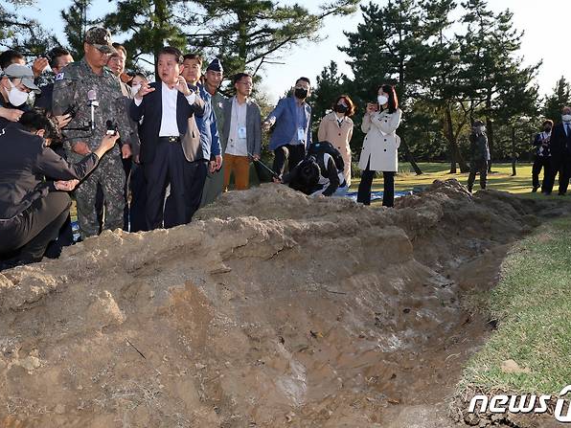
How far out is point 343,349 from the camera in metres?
3.40

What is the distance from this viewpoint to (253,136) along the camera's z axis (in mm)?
6527

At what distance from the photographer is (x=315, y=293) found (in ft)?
12.3

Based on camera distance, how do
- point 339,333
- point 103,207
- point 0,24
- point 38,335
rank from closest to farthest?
point 38,335 < point 339,333 < point 103,207 < point 0,24

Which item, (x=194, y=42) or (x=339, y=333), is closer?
(x=339, y=333)

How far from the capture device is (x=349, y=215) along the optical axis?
489 centimetres

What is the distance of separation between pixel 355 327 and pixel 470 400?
3.77 ft

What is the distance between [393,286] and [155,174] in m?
2.15

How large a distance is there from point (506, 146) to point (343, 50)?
21.4m

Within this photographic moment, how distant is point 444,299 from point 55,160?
3.22 m

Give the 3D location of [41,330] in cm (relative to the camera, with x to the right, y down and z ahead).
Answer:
(-121, 58, 267)

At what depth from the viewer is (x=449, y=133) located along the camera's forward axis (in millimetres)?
29454

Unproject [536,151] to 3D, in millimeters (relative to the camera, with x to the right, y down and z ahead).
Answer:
(5762, -1427, 12331)

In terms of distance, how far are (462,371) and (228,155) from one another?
419cm

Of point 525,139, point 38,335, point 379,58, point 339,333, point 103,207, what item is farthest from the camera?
point 525,139

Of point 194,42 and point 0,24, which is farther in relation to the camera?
point 194,42

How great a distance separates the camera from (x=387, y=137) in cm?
727

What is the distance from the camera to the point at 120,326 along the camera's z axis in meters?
2.83

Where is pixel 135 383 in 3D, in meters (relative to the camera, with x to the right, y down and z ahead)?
(-0.74, 0.83, 2.64)

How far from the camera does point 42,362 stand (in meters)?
2.54

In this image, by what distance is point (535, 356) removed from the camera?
9.56 ft

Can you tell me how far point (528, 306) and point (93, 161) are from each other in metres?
3.27

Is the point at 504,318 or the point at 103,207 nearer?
the point at 504,318
